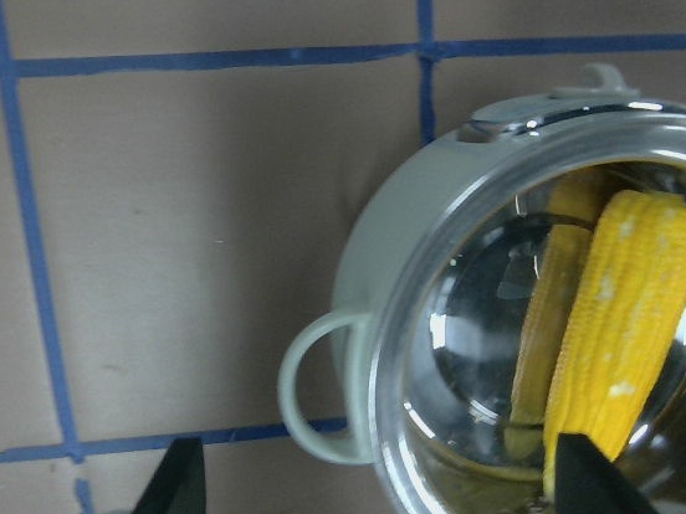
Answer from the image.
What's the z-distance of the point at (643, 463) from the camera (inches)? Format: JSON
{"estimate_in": 13.6}
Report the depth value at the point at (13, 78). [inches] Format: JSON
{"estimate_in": 12.7}
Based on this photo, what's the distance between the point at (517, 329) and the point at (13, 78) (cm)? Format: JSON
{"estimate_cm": 33.0}
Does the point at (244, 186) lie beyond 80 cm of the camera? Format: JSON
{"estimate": false}
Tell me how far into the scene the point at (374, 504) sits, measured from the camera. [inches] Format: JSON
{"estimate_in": 16.0}
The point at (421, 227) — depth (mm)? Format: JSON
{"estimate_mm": 235}
